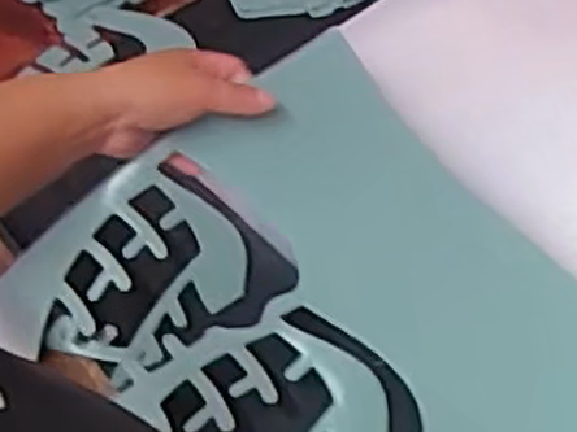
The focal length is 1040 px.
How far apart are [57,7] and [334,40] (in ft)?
0.959

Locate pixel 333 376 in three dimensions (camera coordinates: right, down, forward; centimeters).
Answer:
(2.6, 9.3, 60.7)

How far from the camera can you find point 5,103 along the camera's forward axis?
0.576m

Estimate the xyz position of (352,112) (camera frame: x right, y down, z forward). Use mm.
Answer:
(41, -67, 665)

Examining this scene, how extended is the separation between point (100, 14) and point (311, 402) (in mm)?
413

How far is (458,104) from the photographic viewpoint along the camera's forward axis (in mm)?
710

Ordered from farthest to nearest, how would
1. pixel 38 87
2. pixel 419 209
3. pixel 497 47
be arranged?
pixel 497 47 → pixel 419 209 → pixel 38 87

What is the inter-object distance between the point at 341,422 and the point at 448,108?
23.5 cm

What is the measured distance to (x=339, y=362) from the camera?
0.609 meters

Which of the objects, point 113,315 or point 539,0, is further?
point 539,0

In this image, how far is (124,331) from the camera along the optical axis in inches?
25.06

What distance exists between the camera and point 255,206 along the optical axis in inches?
26.50

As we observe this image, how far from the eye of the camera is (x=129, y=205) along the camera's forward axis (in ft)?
2.112

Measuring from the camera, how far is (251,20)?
2.754 feet

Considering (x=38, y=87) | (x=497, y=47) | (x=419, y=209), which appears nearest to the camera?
(x=38, y=87)

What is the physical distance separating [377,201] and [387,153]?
0.032 meters

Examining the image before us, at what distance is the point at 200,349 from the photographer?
60.0cm

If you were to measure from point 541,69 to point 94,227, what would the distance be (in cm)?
32.5

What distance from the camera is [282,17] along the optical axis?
835mm

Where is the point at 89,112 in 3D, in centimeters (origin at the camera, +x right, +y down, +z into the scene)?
(-11.3, -5.9, 59.2)

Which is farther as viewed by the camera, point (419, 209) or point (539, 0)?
point (539, 0)

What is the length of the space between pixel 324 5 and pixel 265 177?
0.220m

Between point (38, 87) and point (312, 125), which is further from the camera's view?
point (312, 125)
